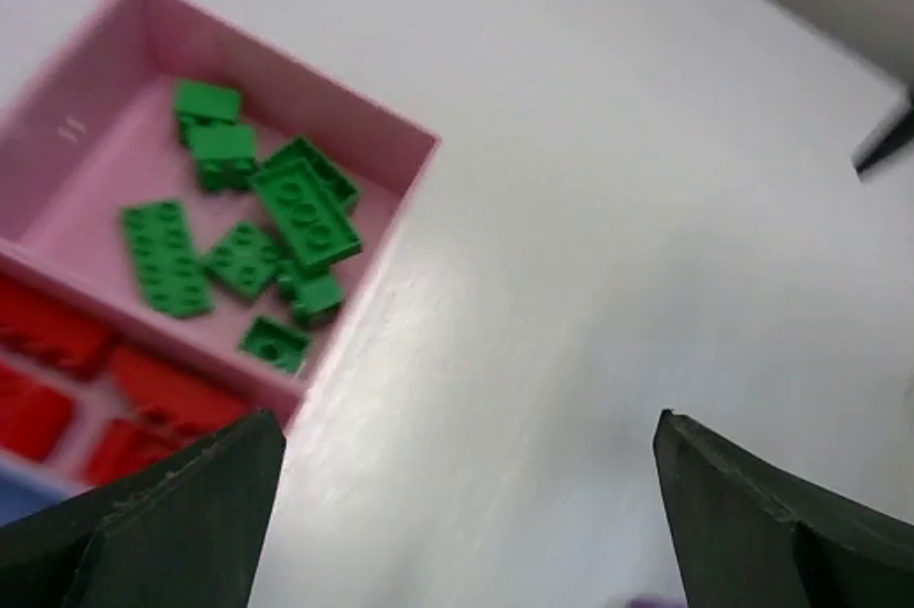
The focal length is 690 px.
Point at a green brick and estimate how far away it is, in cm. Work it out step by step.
Position in the image: (157, 231)
Opposite edges: (133, 269), (194, 251)
Span in pixels = √((194 - 133)² + (269 - 251)²) = 64 px
Real span ≈ 3.0 cm
Distance = focal length × real span / span in pixels = 690 × 3.0 / 64 = 32.3 cm
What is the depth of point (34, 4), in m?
0.382
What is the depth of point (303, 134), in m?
0.391
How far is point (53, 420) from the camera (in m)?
0.301
